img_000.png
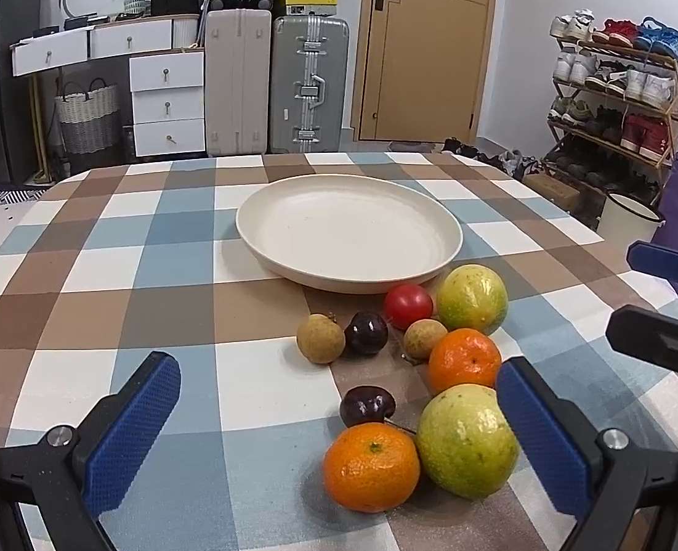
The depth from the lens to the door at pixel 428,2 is 2003 mm.
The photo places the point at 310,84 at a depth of 1651 mm.
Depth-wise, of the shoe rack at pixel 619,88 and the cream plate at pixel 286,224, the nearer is the cream plate.
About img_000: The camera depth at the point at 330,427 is 211 mm.
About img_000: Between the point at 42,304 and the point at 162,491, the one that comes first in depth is the point at 162,491.
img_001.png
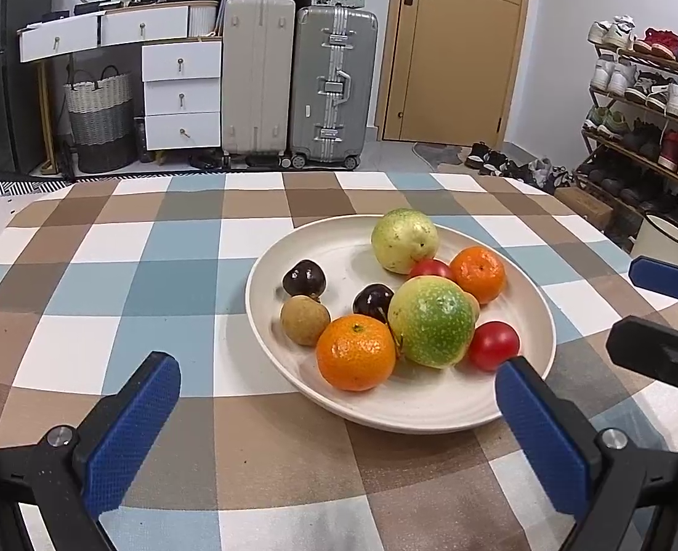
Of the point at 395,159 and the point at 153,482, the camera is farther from the point at 395,159.
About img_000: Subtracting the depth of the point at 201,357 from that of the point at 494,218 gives 221 mm.
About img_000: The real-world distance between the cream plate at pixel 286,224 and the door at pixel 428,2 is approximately 2483 mm.
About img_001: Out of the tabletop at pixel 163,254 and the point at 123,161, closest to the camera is the tabletop at pixel 163,254.
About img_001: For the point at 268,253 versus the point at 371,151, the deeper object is the point at 371,151.
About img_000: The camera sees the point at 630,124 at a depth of 1258 mm.
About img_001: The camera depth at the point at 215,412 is 201 mm.
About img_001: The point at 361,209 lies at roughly 429 mm from the camera.
